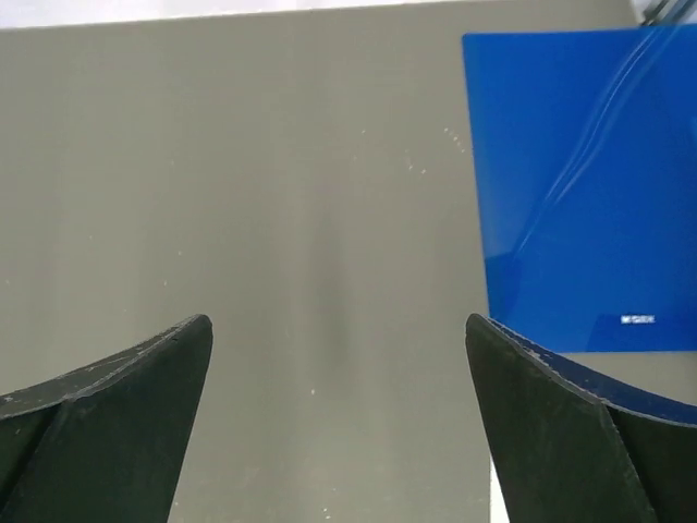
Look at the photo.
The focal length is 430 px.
Query: Please compute the straight-line distance between point [195, 329] and point [375, 366]. In cm, please. Just the number.
Result: 22.4
Query: Is point [675, 299] more distant from the camera than 50 centimeters? Write 1 for yes and 0 for no.
Result: 0
Query: How far into the scene is the blue folder located at [577, 173], counting from the camera, in cm? Just the number.
Result: 38.2
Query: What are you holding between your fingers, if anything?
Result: Nothing
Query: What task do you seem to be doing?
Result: It isn't clear from this photo, but it may involve the flat blue item on the grey surface.
Query: How far off is point [582, 398] from whoever took this picture, in cm? Just the number.
Result: 8.0
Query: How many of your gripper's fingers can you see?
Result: Two
